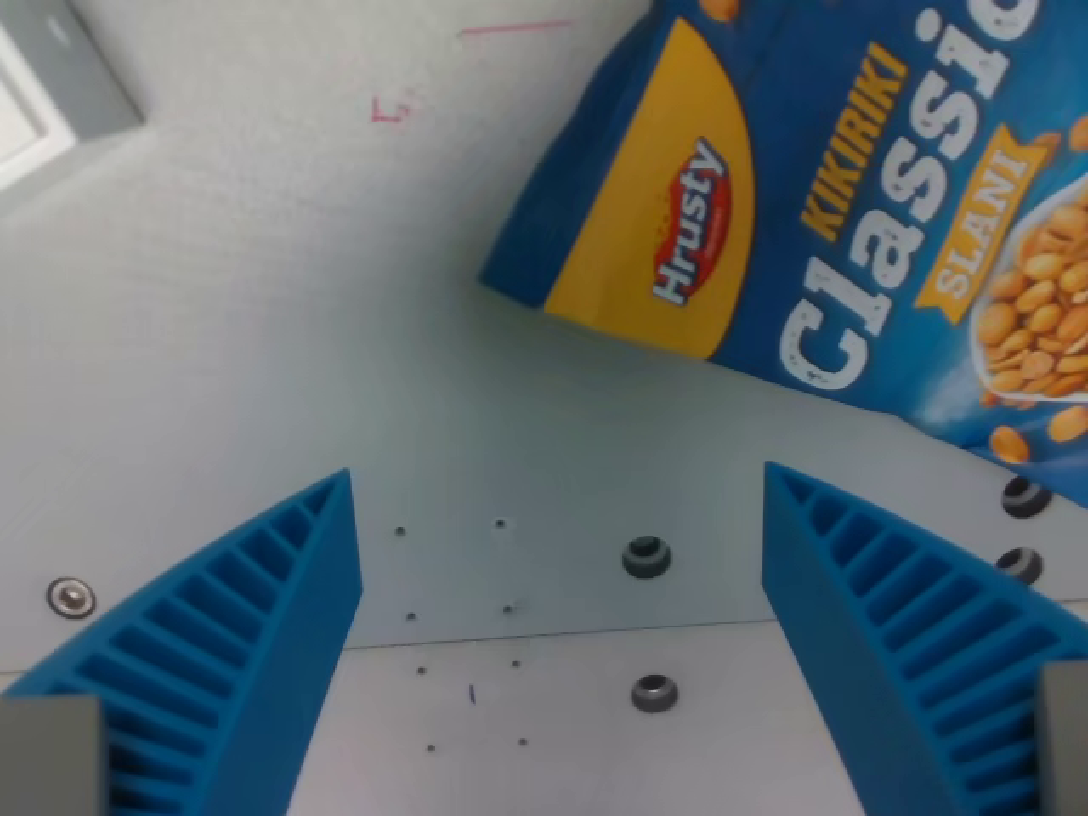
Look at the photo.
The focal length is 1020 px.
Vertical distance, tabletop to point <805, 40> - 3.3cm
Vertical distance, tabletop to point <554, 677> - 0.0cm
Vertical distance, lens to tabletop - 32.8cm
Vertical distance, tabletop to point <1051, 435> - 1.6cm
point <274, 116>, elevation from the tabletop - 0.0cm
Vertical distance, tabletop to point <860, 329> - 3.3cm
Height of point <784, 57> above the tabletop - 3.3cm
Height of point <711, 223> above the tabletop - 3.4cm
